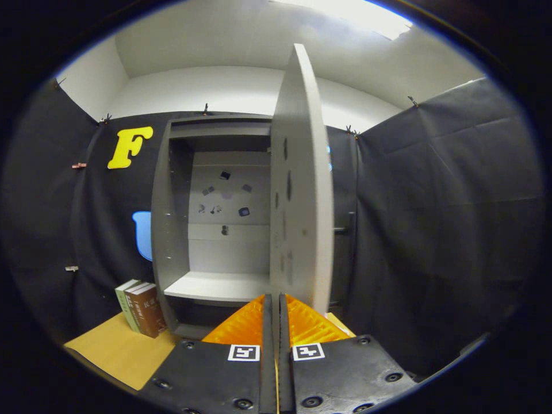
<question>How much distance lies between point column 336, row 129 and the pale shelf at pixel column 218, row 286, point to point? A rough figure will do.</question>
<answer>1254mm</answer>
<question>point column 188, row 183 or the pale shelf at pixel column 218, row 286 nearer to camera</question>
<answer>The pale shelf at pixel column 218, row 286</answer>
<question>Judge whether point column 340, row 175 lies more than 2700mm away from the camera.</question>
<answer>No</answer>
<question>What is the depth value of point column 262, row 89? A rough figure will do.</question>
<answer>1045mm</answer>
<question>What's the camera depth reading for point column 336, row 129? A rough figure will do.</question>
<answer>1156mm</answer>
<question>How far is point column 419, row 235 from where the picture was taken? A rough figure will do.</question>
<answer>697mm</answer>
